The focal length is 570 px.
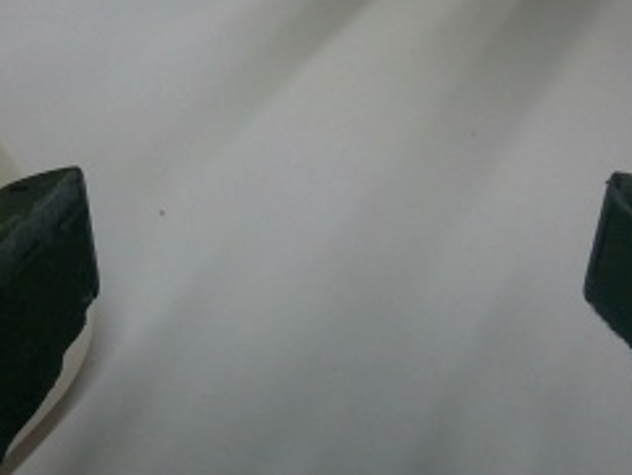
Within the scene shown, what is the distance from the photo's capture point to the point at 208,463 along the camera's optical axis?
0.13 m

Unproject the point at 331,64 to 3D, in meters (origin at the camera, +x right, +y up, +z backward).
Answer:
(0.006, 0.069, -0.225)

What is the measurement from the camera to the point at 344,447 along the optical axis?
5.04 inches

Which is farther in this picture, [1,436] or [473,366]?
[473,366]

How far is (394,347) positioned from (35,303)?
0.291ft

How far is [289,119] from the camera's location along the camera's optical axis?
0.21 metres

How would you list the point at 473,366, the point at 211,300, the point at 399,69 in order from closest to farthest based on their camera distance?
the point at 473,366, the point at 211,300, the point at 399,69

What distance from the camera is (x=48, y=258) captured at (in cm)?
8.0

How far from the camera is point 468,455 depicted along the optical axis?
12.3cm

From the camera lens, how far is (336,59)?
0.745 feet

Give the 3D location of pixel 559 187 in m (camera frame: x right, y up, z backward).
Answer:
(0.070, 0.015, -0.165)

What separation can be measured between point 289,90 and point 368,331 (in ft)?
0.36

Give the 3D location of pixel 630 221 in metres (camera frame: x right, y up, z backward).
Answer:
(0.046, 0.002, -0.084)

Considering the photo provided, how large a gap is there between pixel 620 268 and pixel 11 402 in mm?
87

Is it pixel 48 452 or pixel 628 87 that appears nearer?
pixel 48 452

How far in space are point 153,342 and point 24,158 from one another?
0.369 feet

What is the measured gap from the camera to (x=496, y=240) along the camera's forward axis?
15.7 cm

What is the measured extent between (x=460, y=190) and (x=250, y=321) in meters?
0.07

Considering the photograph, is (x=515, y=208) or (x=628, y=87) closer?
(x=515, y=208)

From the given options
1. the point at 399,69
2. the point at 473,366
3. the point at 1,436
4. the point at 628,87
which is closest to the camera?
the point at 1,436

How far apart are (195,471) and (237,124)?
125 mm

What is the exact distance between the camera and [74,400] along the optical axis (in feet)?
0.48

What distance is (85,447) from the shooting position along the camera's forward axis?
5.43 inches
